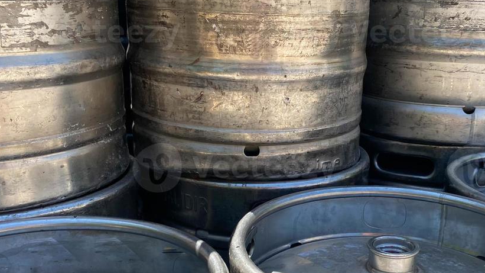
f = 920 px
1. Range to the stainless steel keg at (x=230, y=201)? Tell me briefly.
The stainless steel keg at (x=230, y=201) lies at roughly 4.5 feet from the camera.
